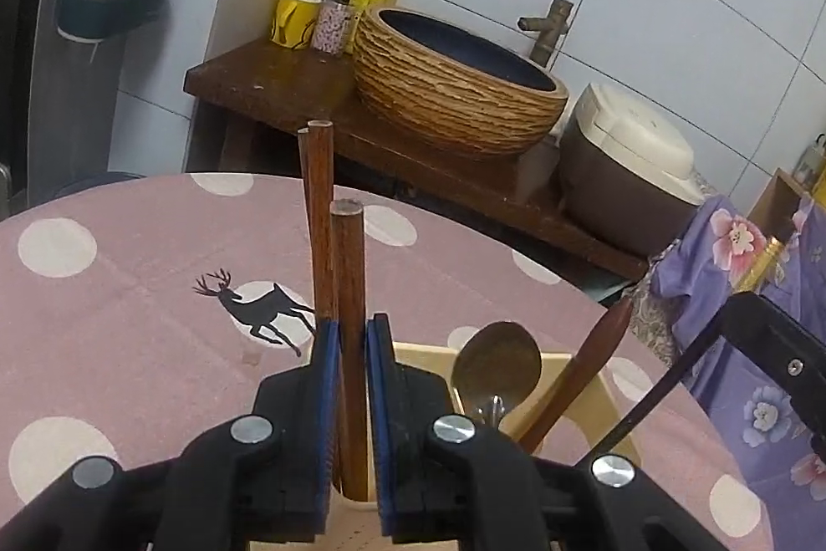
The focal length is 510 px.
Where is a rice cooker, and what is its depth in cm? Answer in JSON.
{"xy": [627, 168], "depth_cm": 64.2}
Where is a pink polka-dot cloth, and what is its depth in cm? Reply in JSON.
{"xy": [74, 330], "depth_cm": 31.7}
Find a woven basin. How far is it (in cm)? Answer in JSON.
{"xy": [469, 96], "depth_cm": 71.1}
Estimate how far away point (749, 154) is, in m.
1.015
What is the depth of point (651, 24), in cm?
96.3
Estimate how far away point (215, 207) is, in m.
0.491
